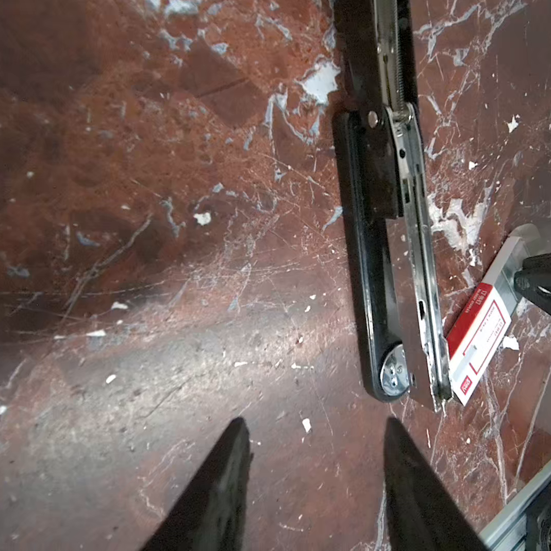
Counting only the direction the gripper points, the stapler at (x=368, y=253) is ahead of the jaw tips by 0.093 m.
Taken left-right from the claw, the stapler at (x=368, y=253) is located 0.029 m to the right.
Seen from the wrist camera, the stapler at (x=368, y=253) sits off the gripper axis vertically, at 0.003 m up.
